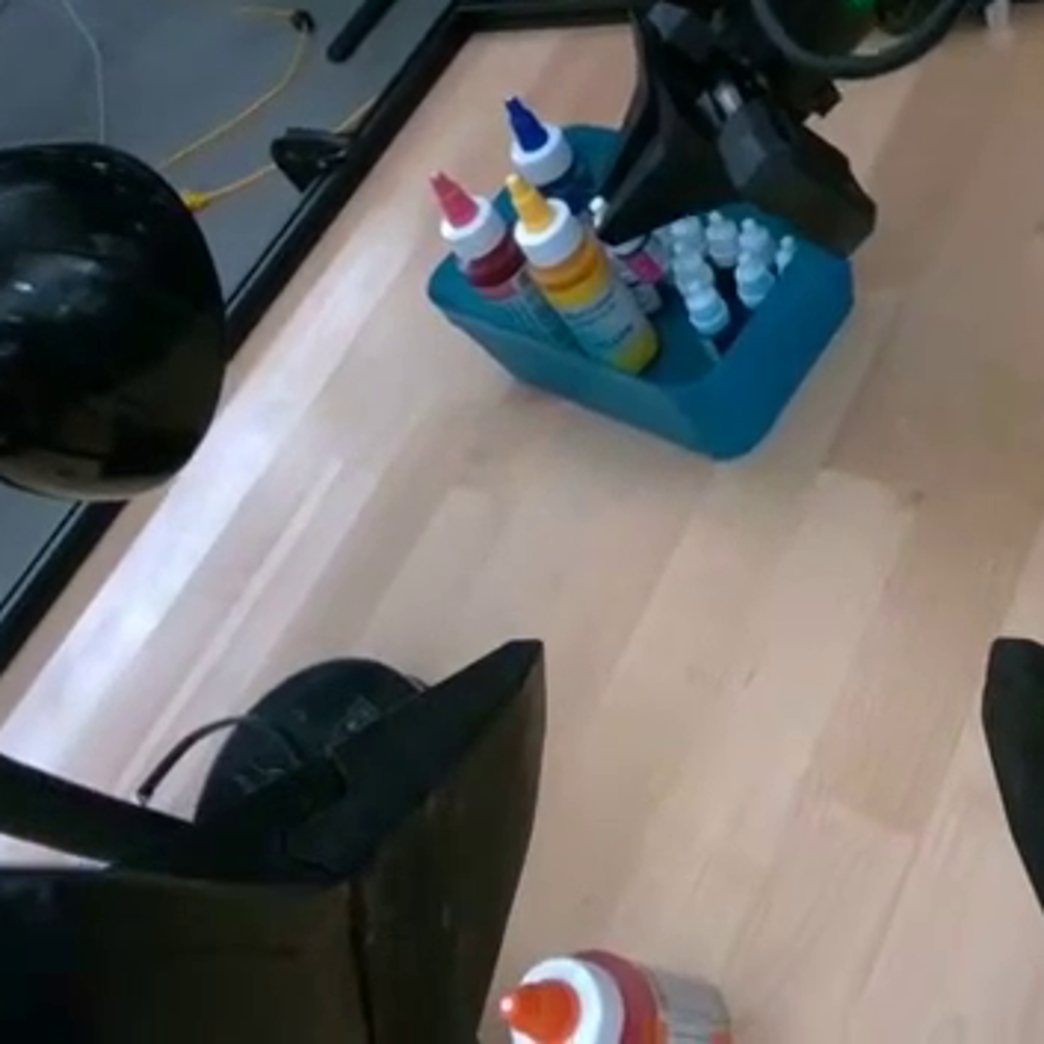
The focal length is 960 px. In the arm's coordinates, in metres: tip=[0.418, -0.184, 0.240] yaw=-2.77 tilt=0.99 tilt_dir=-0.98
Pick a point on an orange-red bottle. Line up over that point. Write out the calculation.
Orange-red bottle: pixel (598, 1004)
Spot straight below the gripper: (927, 1007)
Gap right in the picture ≈ -0.077 m
Gap up in the picture ≈ -0.008 m
Picture right, in the arm's axes = (cos(yaw), sin(yaw)) = (cos(-2.77), sin(-2.77)) = (-0.932, -0.363)
Picture up, in the arm's axes = (-sin(yaw), cos(yaw)) = (0.363, -0.932)
Move = gap right * picture right + gap up * picture up = -0.077 * (-0.932, -0.363) + (-0.008) * (0.363, -0.932) = (0.069, 0.035) m
Goal = tip + move = (0.418, -0.184) + (0.069, 0.035) = (0.487, -0.149) m
Distance to move = sqrt(0.069^2 + 0.035^2) = 0.077 m
Lined up before the move (within 0.02 m)? 0.077 >= 0.02, so no
